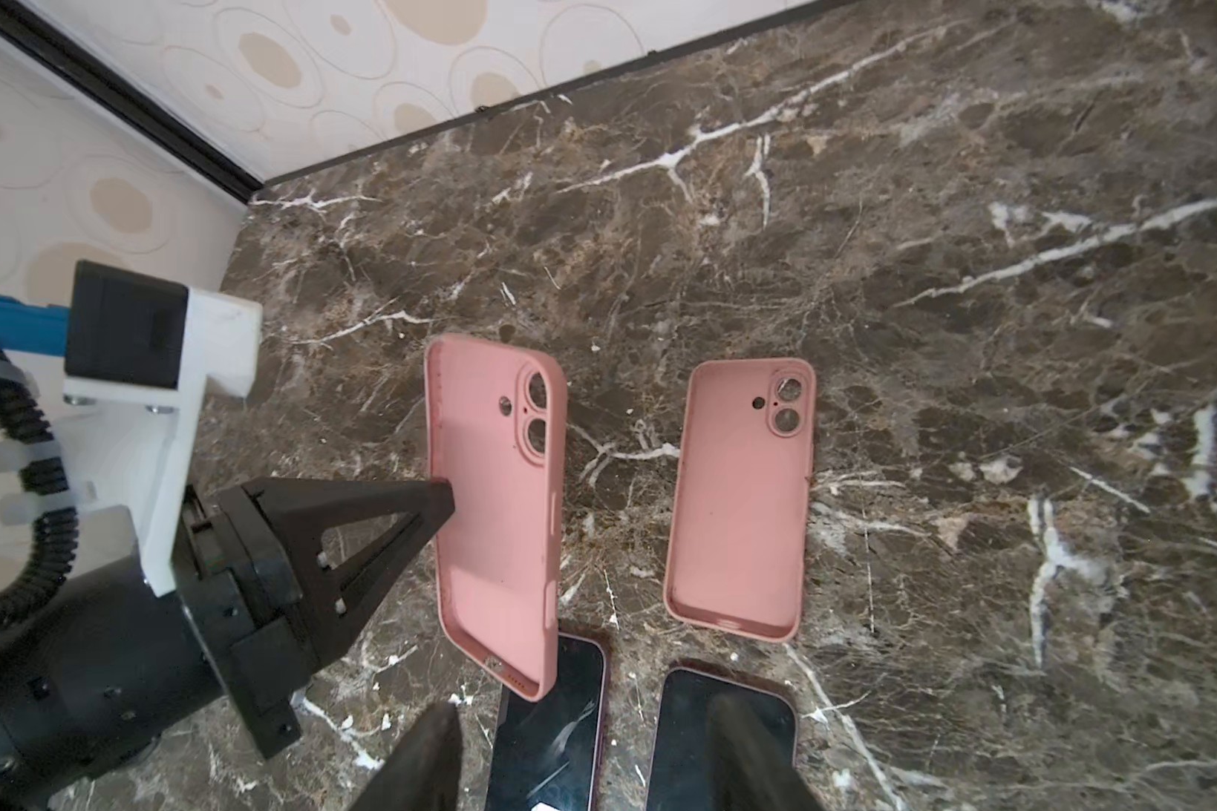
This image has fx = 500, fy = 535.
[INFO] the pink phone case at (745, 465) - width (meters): 0.074
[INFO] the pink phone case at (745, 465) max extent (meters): 0.151
